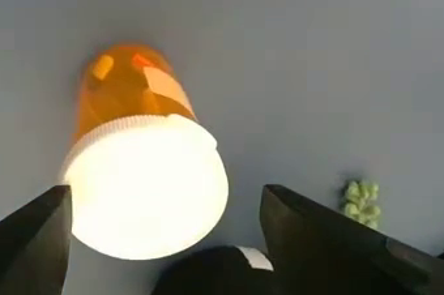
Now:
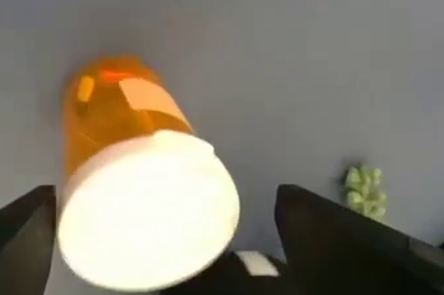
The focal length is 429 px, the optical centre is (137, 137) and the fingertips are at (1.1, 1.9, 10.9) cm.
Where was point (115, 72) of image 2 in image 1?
[131, 56]
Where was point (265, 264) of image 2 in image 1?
[263, 259]
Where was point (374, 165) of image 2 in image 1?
[372, 181]
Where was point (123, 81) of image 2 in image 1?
[141, 66]
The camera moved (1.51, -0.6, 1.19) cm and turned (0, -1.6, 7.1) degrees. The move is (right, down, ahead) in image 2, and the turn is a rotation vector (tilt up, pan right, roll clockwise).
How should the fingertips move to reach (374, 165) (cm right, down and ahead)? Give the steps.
Same point in image 1: (372, 181)
Lens distortion: small
Corrected for the turn = (372, 181) rotated by (0, 1.6, -7.1) degrees = (392, 151)
Shift in x = 392 - 374 = 18 px
Pixels from centre = 392 - 137 = 255 px
Depth = (focal length × move right - pixels from centre × move ahead) / shift = (429 × 1.51 - 255 × 1.19) / 18 = (647.79 - 303.45) / 18 = 344.34 / 18 = 19.1 cm
Right of the camera = (x - centre x) × depth / focal length = (374 - 137) × 19.1 / 429 = 10.6 cm
Down from the camera = (y - centre y) × depth / focal length = (165 - 137) × 19.1 / 429 = 1.2 cm
Offset = (right, down, depth) - fingertips = (10.6, 1.2, 19.1) - (1.1, 1.9, 10.9) = (9.5, -0.7, 8.2) cm
Between the fingers? no
